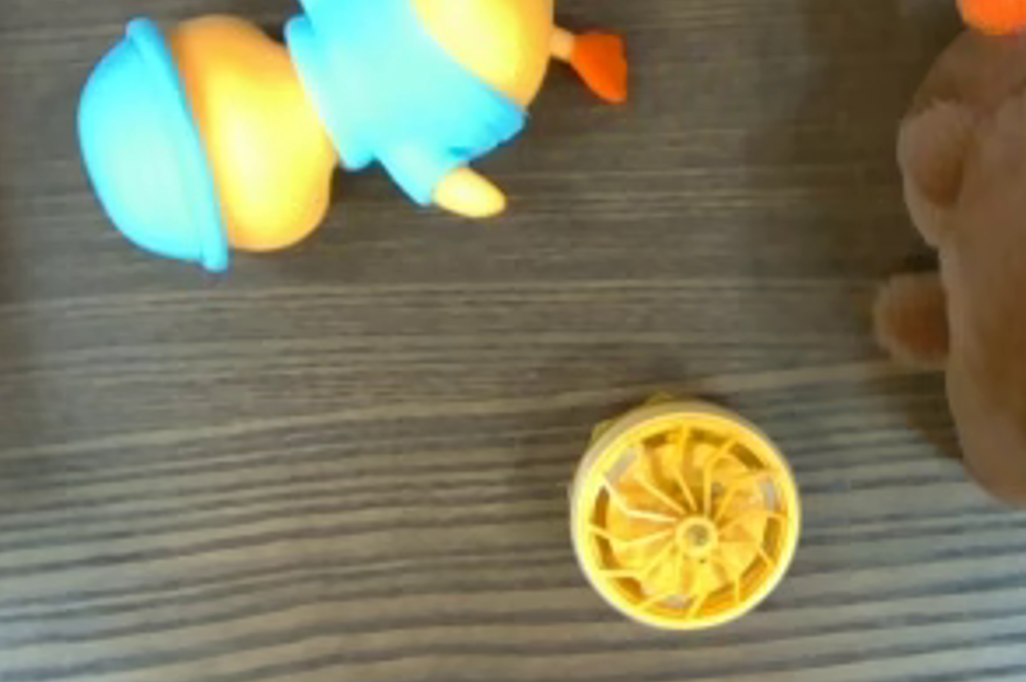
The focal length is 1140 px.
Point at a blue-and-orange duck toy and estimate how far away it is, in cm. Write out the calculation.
Position in the image: (222, 113)
Edge pixels: (77, 113), (551, 16)
Size in pixels = √((551 - 77)² + (113 - 16)²) = 484 px
Real size ≈ 9.8 cm
Depth = focal length · real size / size in pixels = 1140 · 9.8 / 484 = 23.1 cm
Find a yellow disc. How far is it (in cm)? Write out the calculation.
Position in the image: (681, 491)
Edge pixels: (572, 514), (796, 514)
Size in pixels = 796 - 572 = 224 px
Real size ≈ 5.0 cm
Depth = focal length · real size / size in pixels = 1140 · 5.0 / 224 = 25.4 cm
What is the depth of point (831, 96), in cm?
26.8
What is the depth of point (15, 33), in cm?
26.6
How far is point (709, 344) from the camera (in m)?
0.27
